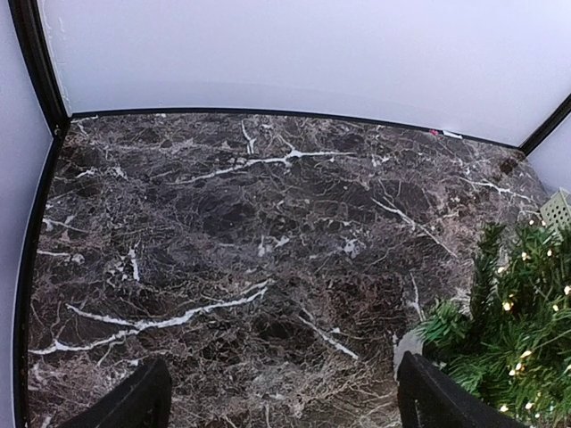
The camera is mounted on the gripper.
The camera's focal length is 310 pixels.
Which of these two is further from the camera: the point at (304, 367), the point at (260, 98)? The point at (260, 98).
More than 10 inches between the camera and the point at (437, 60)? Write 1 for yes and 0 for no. 1
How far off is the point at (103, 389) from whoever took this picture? Approx. 9.4 inches.
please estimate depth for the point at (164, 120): Approx. 17.0 inches.
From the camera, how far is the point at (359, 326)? Approx. 13.2 inches.
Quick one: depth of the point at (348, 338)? Approx. 12.8 inches.
